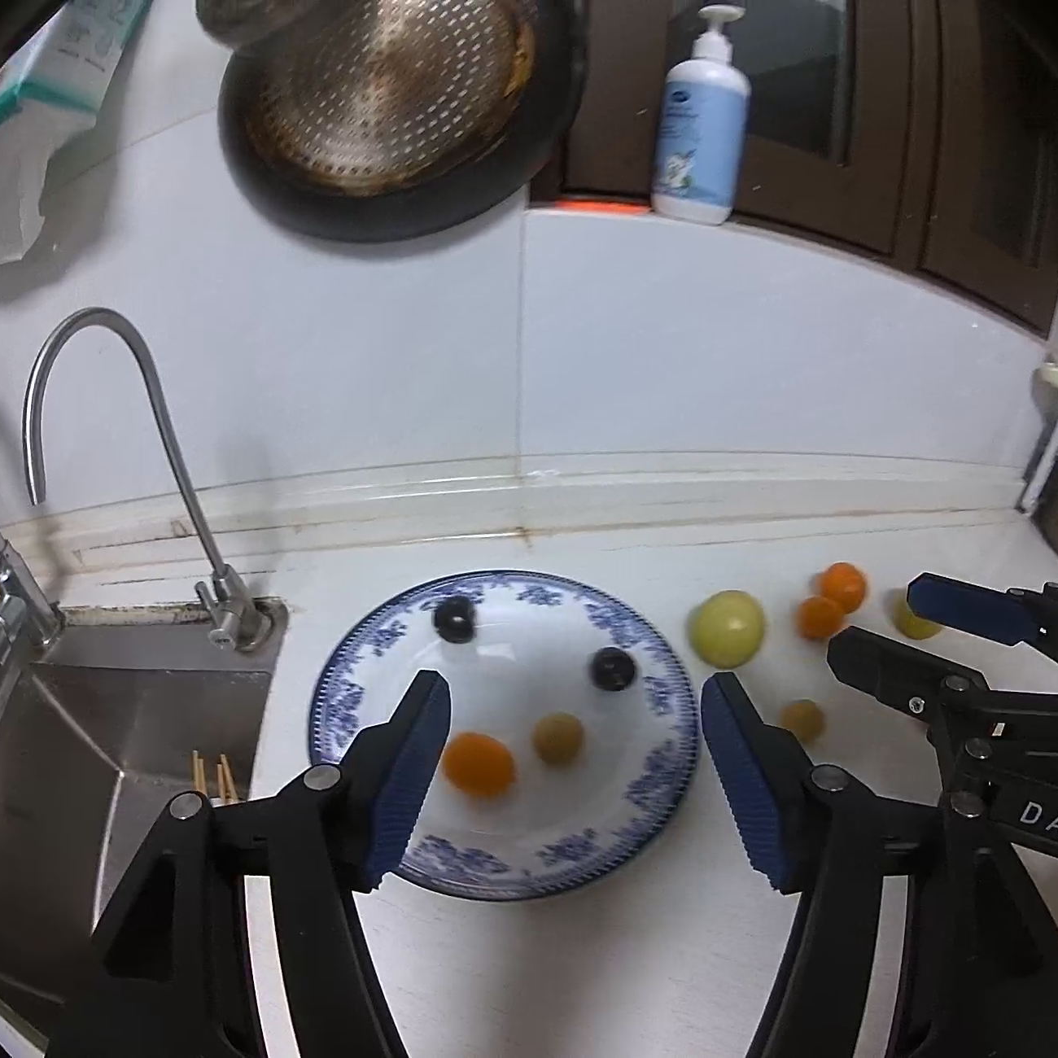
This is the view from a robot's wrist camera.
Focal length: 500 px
A string stretched from the small yellow-brown fruit @ 557,739 to the curved tap @ 175,456 would measure 27 cm.
Measured point to point, the white bench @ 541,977 and the orange fruit @ 482,763 are 11 cm apart.
In camera coordinates, the white bench has a depth of 16 cm.
Weighing the plate against the orange fruit @ 482,763 for camera distance, the nearer is the orange fruit.
The 3D distance between the dark plum @ 456,619 and the plate @ 667,701 comes to 14 cm.
To grasp the small yellow-brown fruit @ 557,739, the gripper must open about 3 cm.
